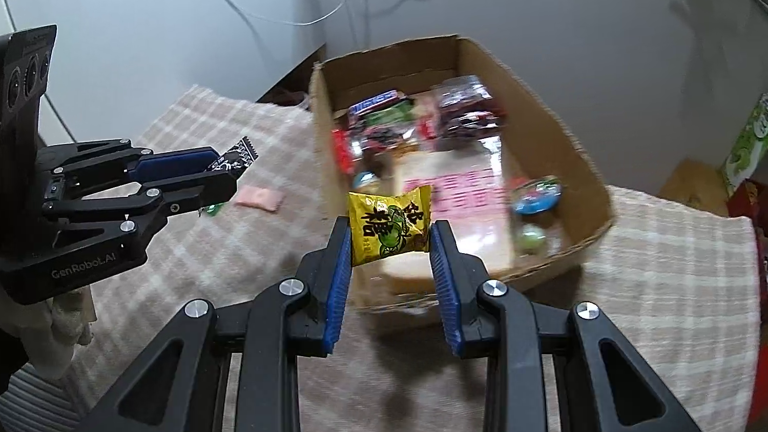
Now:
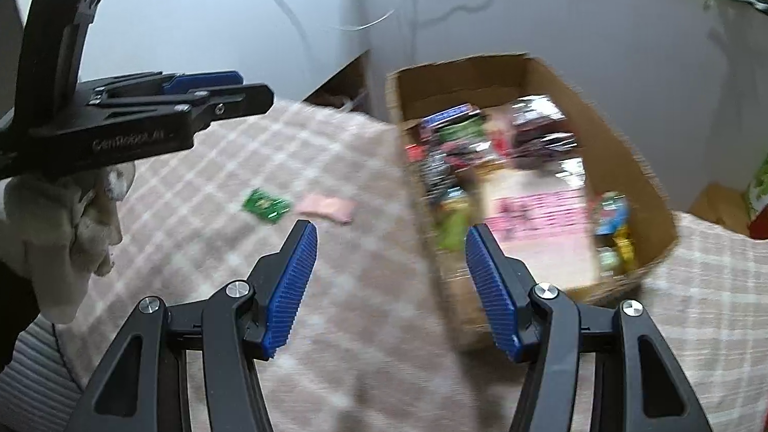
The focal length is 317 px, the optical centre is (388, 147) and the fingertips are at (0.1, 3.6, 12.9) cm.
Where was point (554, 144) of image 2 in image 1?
[471, 122]
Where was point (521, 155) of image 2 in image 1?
[441, 136]
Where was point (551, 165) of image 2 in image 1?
[473, 145]
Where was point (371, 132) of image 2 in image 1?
[305, 123]
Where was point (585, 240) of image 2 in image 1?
[500, 221]
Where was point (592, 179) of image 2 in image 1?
[517, 157]
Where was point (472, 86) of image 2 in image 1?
[403, 71]
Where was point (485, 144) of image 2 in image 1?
[411, 128]
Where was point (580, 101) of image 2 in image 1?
[510, 79]
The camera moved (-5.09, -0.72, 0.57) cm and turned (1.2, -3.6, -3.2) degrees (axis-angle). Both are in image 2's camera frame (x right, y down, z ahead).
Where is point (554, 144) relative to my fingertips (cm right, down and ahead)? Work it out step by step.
In image 1: (471, 122)
Lens distortion: too large to triangulate
Depth ≈ 21.8 cm
Right of the camera ≈ 12.6 cm
Down from the camera ≈ -0.3 cm
Offset = (right, down, depth) - fingertips = (12.6, -0.3, 21.8) - (0.1, 3.6, 12.9) = (12.5, -3.9, 8.9) cm
Between the fingers? no
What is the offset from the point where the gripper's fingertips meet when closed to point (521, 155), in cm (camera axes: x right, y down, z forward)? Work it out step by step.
In image 1: (441, 136)
Lens distortion: too large to triangulate
Depth ≈ 25.3 cm
Right of the camera ≈ 11.4 cm
Down from the camera ≈ 0.6 cm
Offset = (right, down, depth) - fingertips = (11.4, 0.6, 25.3) - (0.1, 3.6, 12.9) = (11.3, -3.0, 12.4) cm
Between the fingers? no
